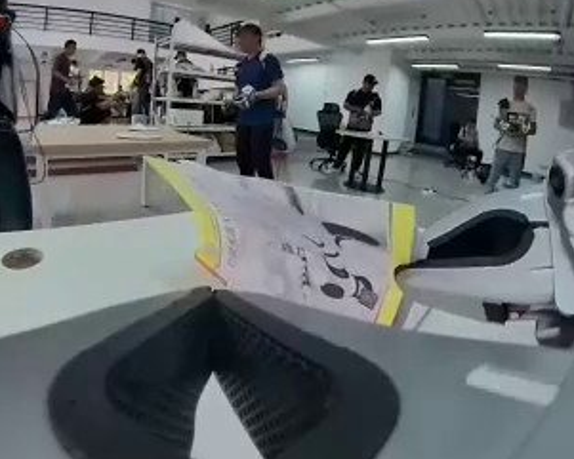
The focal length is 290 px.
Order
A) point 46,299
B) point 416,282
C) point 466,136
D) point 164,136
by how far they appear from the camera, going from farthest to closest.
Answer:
point 466,136 → point 164,136 → point 46,299 → point 416,282

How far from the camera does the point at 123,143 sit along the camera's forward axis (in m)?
1.21

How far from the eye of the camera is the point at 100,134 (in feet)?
4.41

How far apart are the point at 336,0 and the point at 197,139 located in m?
3.98

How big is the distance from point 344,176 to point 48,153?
13.429ft

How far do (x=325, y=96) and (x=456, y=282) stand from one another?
619.8cm

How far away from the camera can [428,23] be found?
4401mm

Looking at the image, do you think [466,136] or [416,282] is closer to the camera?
[416,282]

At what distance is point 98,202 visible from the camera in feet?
7.23

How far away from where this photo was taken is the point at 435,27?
4.53m

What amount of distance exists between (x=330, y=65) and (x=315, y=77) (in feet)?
1.31

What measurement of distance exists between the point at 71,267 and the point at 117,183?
289.8 cm

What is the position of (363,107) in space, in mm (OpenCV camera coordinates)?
(1155, -1675, 3941)

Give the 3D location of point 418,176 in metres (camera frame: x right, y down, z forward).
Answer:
(2.405, -0.867, 5.207)

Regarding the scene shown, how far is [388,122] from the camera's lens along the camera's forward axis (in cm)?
595.5

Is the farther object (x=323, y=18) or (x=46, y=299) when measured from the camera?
(x=323, y=18)

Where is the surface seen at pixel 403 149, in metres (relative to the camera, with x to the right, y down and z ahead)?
(2.868, -1.800, 6.860)

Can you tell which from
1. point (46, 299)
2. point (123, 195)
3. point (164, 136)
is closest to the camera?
point (46, 299)

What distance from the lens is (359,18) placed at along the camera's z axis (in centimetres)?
438.5

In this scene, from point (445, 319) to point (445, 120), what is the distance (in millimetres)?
7344

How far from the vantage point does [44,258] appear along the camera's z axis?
0.30 m

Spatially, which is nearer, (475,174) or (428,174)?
(428,174)

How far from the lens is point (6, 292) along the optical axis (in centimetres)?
23.2
